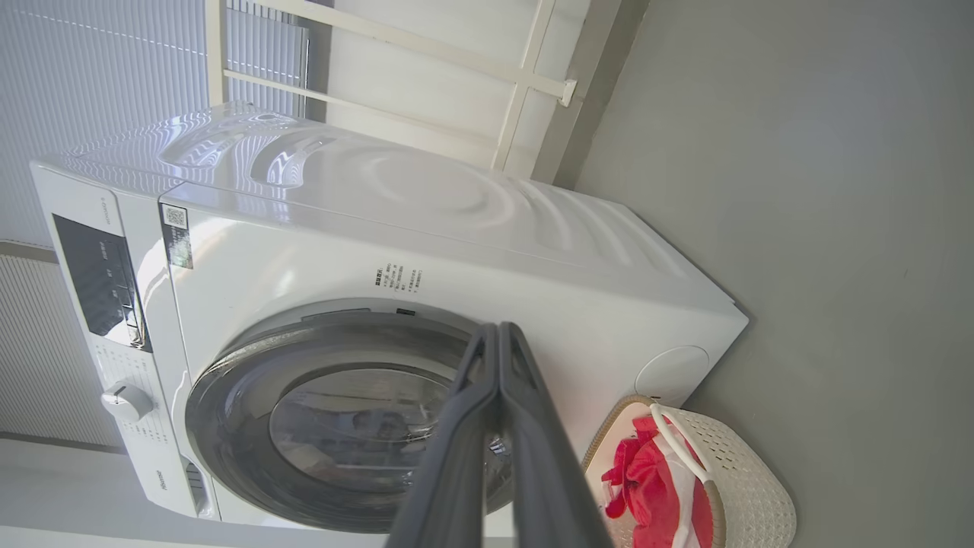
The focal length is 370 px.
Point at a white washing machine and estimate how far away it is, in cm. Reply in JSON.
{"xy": [292, 256], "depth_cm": 34.7}
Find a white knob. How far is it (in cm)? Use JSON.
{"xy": [126, 402], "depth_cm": 41.6}
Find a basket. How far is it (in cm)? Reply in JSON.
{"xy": [752, 507], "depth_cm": 33.7}
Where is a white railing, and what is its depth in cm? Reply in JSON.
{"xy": [529, 81], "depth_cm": 93.4}
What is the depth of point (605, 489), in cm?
54.1
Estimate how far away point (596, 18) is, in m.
0.902
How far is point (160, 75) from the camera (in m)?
0.884
